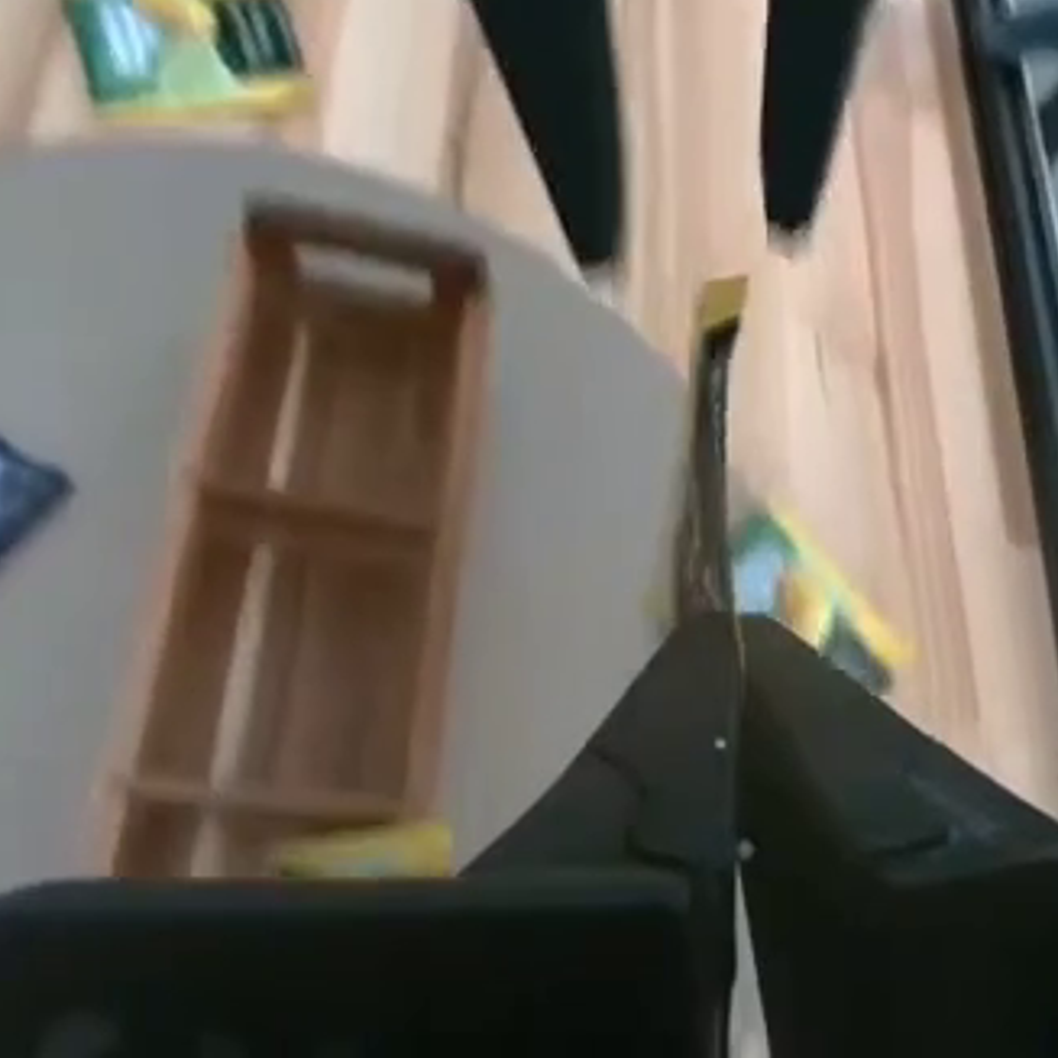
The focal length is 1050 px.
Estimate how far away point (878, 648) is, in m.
0.369
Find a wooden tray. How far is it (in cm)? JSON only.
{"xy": [283, 736], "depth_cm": 29.5}
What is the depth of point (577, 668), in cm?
33.7
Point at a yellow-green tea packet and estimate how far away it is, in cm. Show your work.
Location: (189, 43)
Opposite edges: (74, 45), (294, 38)
Span in pixels = √((294 - 74)² + (45 - 38)²) = 220 px
True span ≈ 7.5 cm
Distance = focal length × true span / span in pixels = 1050 × 7.5 / 220 = 35.8 cm
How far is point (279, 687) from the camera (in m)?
0.300
